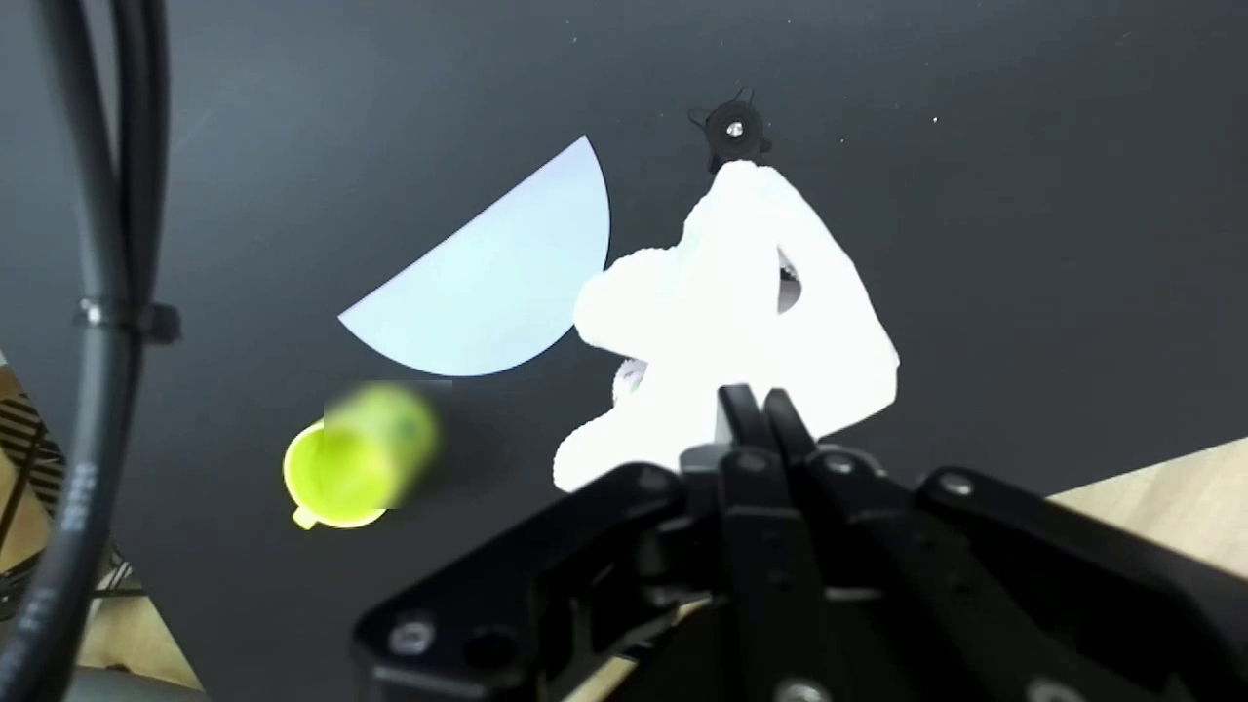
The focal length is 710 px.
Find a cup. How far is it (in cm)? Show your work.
Pixel: (357, 459)
Edges: (324, 418), (393, 502)
Apparent span = √((393 − 324)² + (502 − 418)²) = 109 px
Actual span ≈ 8.2 cm
Distance = focal length × actual span / apparent span = 710 × 8.2 / 109 = 53.4 cm
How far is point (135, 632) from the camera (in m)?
1.658
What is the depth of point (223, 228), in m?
0.600
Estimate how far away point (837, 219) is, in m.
0.563
